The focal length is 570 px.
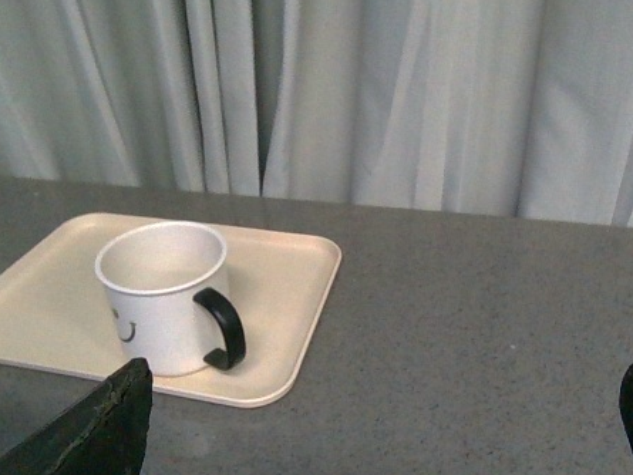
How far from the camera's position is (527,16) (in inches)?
20.81

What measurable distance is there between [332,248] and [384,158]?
0.118 meters

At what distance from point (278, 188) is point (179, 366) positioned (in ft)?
1.009

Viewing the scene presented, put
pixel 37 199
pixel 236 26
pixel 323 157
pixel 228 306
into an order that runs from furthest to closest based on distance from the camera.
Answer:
pixel 37 199, pixel 323 157, pixel 236 26, pixel 228 306

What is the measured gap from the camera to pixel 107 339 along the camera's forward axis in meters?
0.471

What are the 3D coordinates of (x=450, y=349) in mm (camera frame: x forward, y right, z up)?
(446, 107, -89)

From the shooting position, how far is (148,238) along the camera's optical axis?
452mm

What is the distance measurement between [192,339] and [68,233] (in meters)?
0.285

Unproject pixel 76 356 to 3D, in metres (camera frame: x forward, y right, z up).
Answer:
(0.454, -0.190, -0.094)

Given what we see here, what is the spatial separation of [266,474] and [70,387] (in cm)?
17.3

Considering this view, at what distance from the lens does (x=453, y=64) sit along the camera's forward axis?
1.779 ft

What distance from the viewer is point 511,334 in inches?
18.05

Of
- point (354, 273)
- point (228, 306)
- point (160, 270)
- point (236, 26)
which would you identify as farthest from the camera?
point (236, 26)

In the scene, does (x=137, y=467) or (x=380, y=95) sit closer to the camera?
(x=137, y=467)

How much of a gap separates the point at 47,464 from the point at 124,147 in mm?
675

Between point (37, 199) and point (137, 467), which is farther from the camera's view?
point (37, 199)

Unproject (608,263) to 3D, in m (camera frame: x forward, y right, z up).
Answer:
(0.544, 0.287, -0.026)

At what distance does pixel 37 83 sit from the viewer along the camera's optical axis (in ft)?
2.296

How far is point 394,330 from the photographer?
1.534 ft

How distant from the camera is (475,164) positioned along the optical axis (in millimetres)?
611

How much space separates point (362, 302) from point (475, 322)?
0.100 m

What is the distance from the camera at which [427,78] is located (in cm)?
54.8

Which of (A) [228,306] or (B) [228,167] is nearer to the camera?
(A) [228,306]
